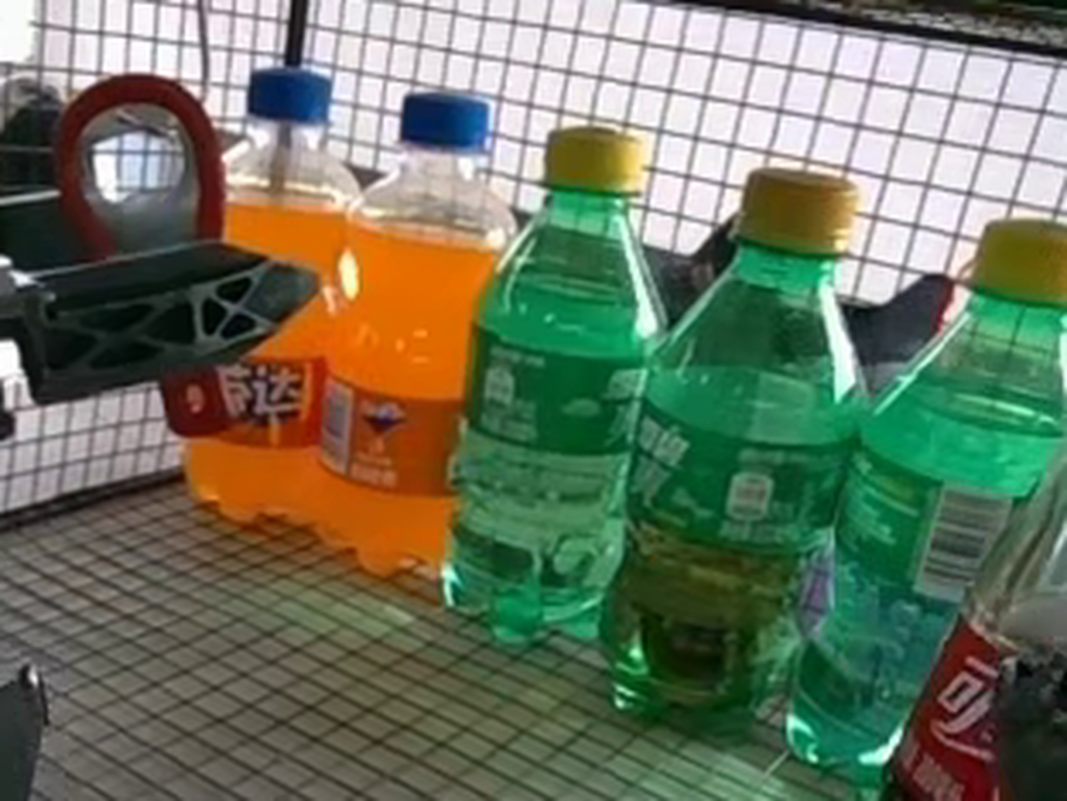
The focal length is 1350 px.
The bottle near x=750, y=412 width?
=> 5.6 cm.
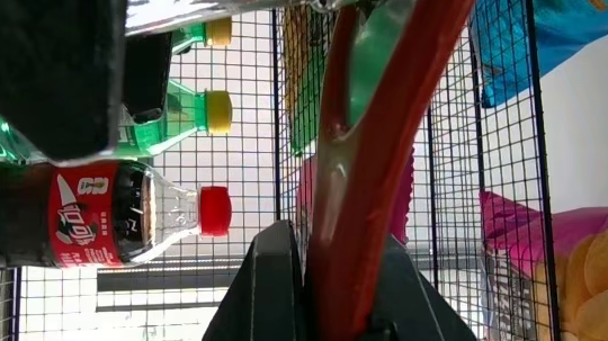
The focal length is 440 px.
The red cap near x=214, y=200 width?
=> 1.7 cm.
